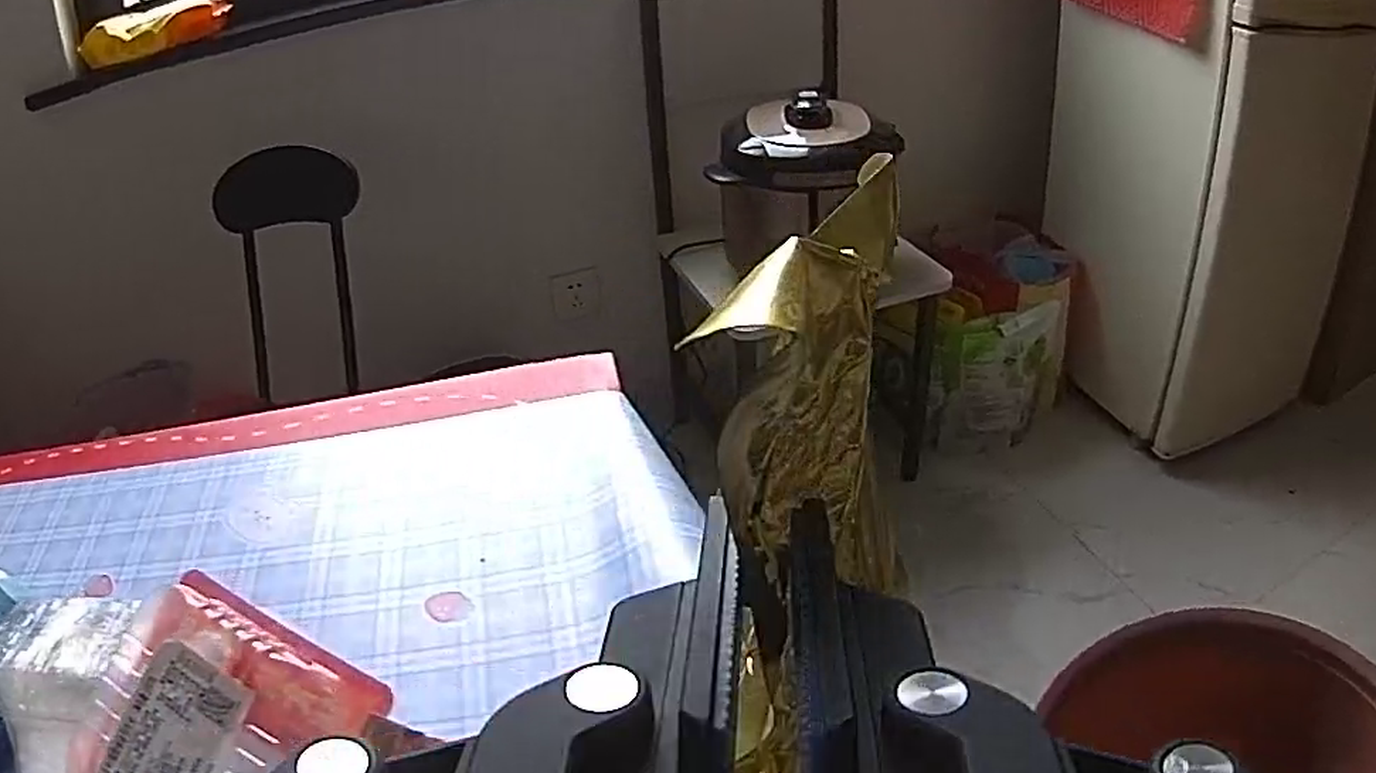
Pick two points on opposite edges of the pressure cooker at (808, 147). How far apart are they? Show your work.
Physical span ≈ 25.9 cm
Endpoints: (722, 205), (865, 110)
Apparent span = √((865 - 722)² + (205 - 110)²) = 172 px
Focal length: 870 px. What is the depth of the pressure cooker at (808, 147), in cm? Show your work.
Distance from the camera = focal length × physical span / apparent span = 870 × 25.9 / 172 = 131.0 cm
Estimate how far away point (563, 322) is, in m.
1.595
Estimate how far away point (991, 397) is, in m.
1.606
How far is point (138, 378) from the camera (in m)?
1.236
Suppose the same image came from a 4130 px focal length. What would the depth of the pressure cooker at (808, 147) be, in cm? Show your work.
Distance from the camera = focal length × physical span / apparent span = 4130 × 25.9 / 172 = 621.9 cm
